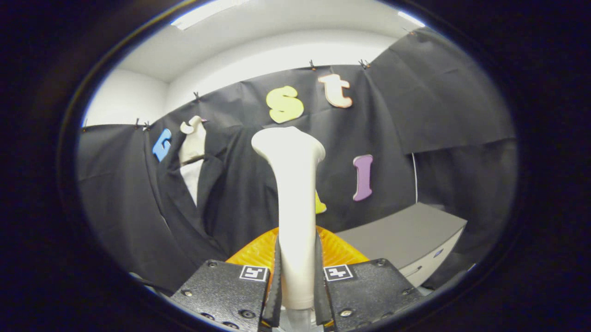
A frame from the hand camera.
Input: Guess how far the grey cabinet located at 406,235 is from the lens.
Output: 351 mm
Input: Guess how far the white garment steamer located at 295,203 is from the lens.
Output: 127 mm
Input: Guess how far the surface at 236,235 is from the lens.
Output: 297 mm
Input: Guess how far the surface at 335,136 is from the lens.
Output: 790 mm
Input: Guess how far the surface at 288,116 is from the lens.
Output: 778 mm
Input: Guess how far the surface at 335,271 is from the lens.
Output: 61 mm
